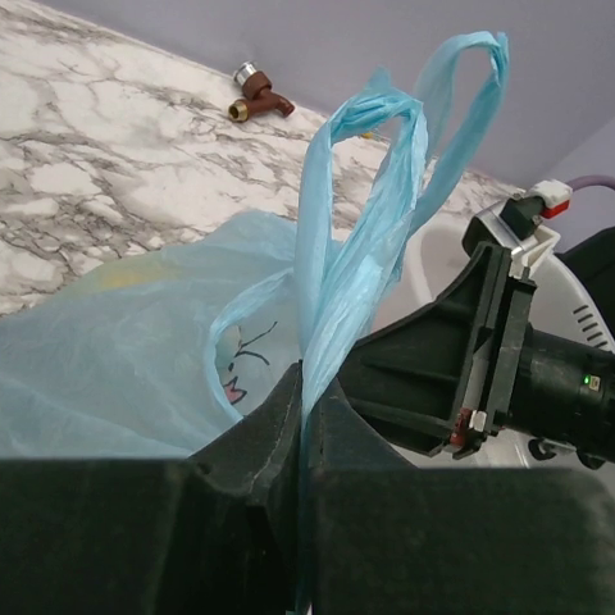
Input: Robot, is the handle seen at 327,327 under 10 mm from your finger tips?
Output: no
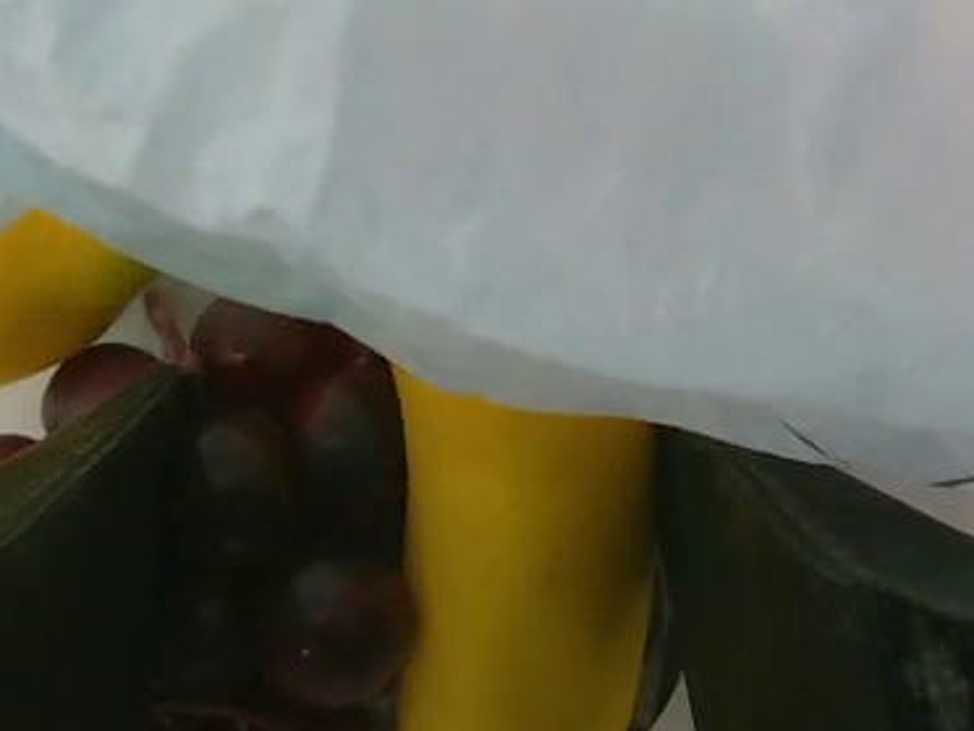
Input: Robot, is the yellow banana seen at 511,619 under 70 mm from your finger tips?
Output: yes
